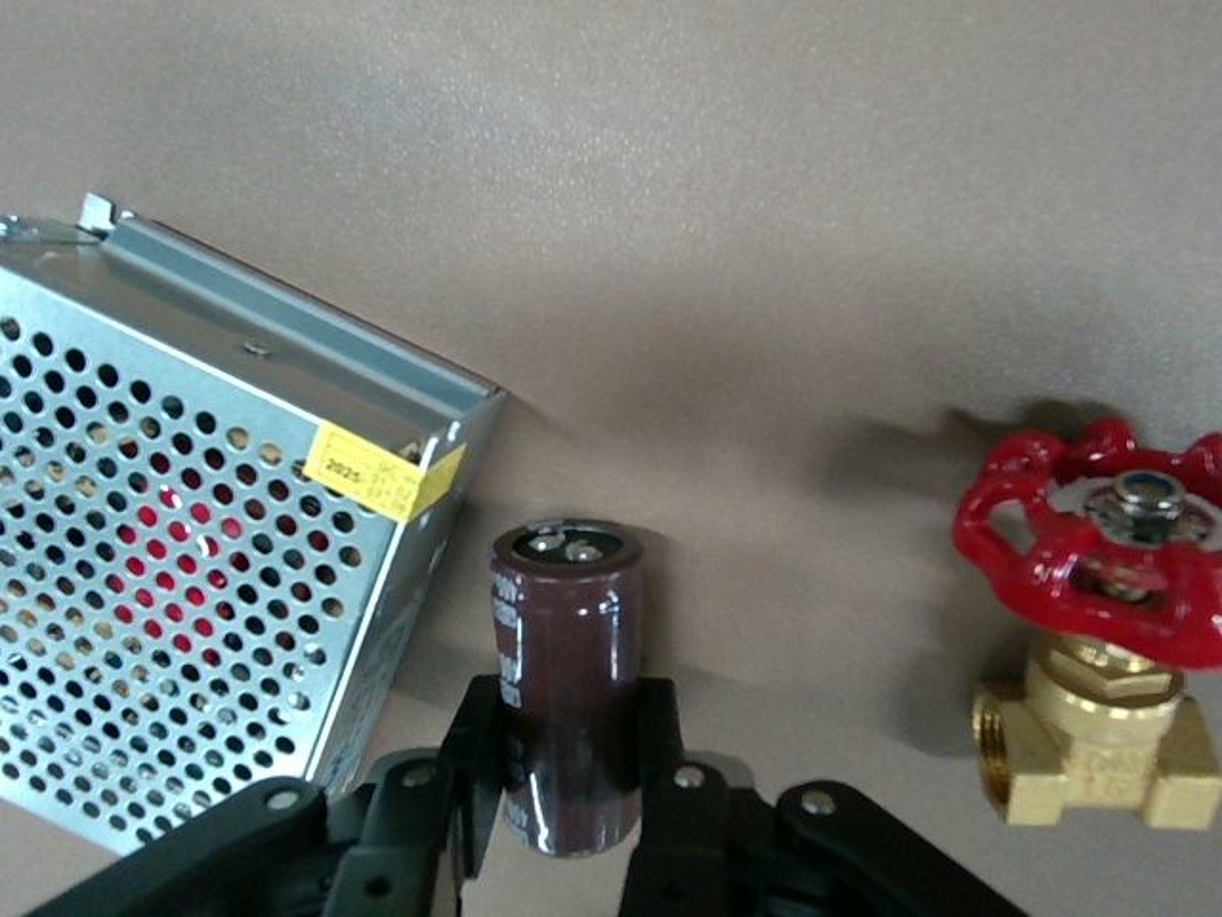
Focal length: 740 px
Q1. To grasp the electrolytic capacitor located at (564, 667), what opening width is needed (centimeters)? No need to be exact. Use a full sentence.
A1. The electrolytic capacitor located at (564, 667) measures 3 cm across.

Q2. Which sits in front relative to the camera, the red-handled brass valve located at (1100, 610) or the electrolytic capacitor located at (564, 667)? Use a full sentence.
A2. Of the red-handled brass valve located at (1100, 610) and the electrolytic capacitor located at (564, 667), the camera is closer to the red-handled brass valve.

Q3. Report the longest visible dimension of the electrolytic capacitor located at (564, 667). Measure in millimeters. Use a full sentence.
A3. The maximum extent of the electrolytic capacitor located at (564, 667) is roughly 67 mm.

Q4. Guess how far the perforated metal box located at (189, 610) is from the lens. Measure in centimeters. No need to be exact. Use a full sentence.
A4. The camera sees the perforated metal box located at (189, 610) at a depth of 13 cm.

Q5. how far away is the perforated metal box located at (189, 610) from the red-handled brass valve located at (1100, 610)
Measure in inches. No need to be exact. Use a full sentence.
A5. Going straight from the red-handled brass valve located at (1100, 610) to the perforated metal box located at (189, 610) covers 6 in.

